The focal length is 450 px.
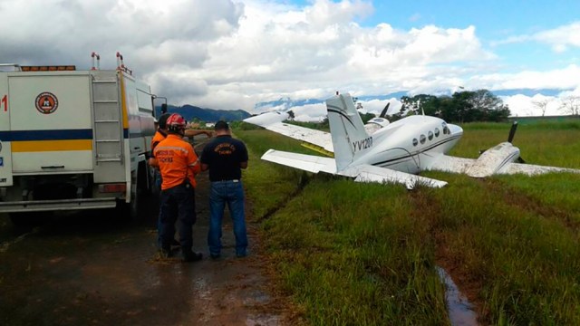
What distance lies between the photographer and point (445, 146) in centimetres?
1579

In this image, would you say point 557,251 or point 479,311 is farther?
point 557,251

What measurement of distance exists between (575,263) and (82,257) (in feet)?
21.0

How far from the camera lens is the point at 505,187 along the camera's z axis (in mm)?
11266

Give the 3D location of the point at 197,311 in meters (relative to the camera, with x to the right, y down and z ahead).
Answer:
(-0.93, 1.50, 4.54)

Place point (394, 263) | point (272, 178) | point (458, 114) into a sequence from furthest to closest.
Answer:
point (458, 114)
point (272, 178)
point (394, 263)

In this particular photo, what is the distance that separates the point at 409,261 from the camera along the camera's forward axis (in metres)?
5.49

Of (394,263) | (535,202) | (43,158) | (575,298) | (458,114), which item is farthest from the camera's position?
(458,114)

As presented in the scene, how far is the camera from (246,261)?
623 centimetres

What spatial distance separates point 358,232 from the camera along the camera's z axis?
22.2 ft

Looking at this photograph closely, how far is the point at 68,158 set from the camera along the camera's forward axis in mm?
7492

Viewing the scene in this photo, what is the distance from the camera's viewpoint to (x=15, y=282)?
542 centimetres

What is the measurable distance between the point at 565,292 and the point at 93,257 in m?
5.90

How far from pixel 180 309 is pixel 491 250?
386 cm

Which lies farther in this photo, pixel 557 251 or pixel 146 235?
pixel 146 235

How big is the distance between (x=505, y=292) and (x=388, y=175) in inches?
258

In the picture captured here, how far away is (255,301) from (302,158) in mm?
8181

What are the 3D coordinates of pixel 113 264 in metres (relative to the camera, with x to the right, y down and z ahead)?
(-2.41, 1.40, 6.17)

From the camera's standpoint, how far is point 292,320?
425 centimetres

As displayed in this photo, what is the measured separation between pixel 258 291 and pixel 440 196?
5.54 meters

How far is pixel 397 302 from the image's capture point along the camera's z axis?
4.39m

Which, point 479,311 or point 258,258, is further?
point 258,258

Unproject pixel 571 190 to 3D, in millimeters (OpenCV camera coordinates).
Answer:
(6498, 638, 10406)
